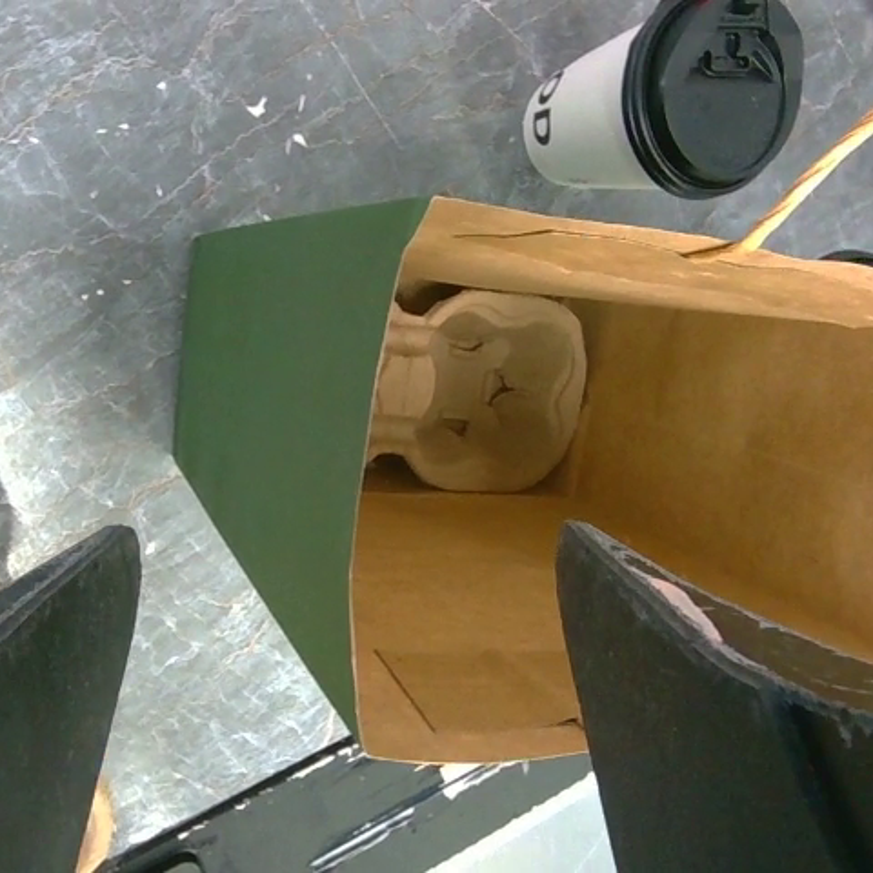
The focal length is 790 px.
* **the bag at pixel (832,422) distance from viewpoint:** 29.3 centimeters.
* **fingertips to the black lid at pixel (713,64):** 30.0 centimeters.
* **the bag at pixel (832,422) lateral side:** Right.
